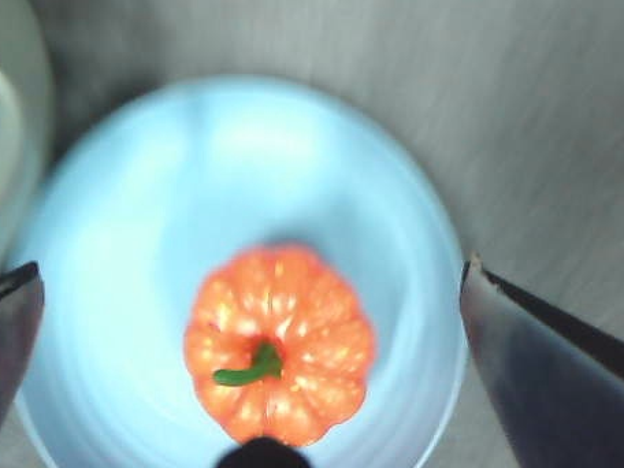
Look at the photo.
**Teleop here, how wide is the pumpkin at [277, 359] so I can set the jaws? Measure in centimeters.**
7.1 centimeters

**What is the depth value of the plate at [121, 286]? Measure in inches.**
11.6 inches

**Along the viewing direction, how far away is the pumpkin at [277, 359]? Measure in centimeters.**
22.4 centimeters

